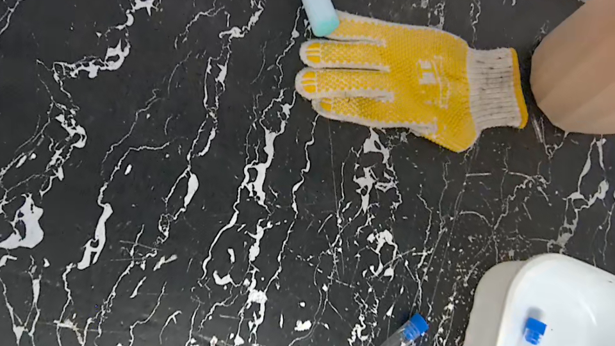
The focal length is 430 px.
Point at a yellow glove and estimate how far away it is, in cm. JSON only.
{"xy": [394, 74], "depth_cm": 40.6}
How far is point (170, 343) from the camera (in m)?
0.353
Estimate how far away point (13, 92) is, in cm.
35.0
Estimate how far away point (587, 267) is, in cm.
36.5
